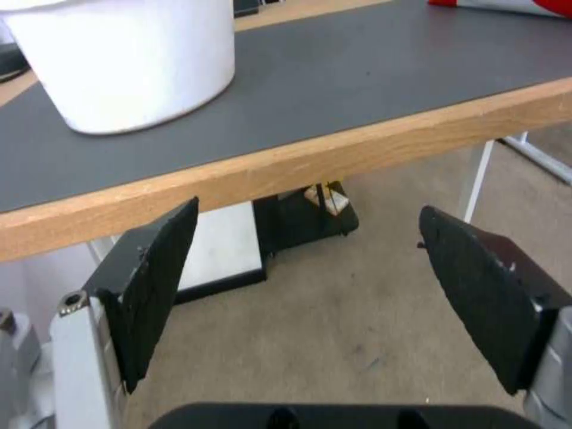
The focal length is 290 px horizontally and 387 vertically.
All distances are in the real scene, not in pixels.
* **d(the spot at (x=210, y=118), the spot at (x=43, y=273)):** 95.0 centimetres
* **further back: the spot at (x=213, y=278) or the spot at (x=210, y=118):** the spot at (x=213, y=278)
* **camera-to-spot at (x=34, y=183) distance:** 24.0 centimetres
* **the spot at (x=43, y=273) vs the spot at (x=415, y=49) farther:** the spot at (x=43, y=273)
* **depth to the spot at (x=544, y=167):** 143.6 centimetres
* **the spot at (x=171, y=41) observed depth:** 25.3 centimetres
